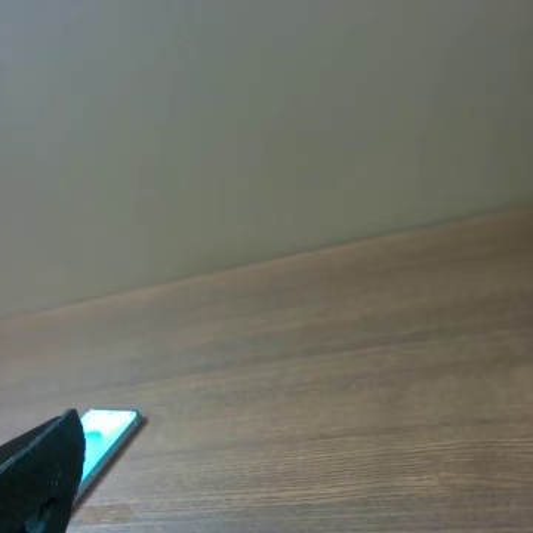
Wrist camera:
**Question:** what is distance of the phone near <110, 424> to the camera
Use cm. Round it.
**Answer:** 42

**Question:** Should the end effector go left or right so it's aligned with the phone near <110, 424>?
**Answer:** left

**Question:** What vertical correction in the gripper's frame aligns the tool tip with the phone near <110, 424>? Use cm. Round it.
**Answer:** 23 down

